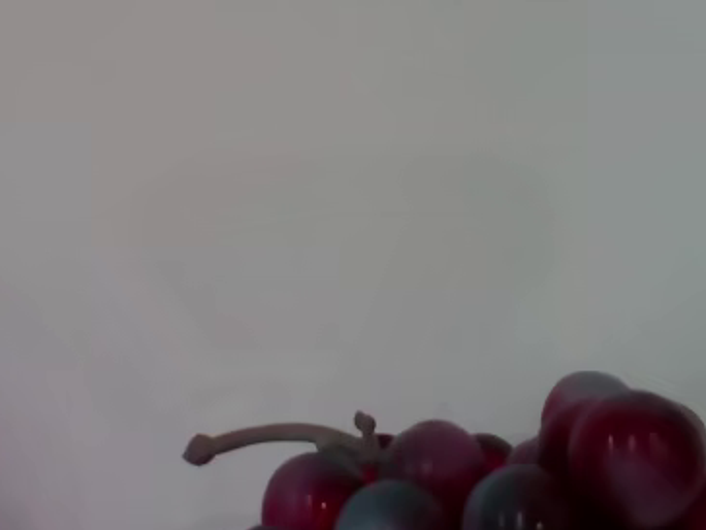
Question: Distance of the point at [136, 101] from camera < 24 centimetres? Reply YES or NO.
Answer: NO

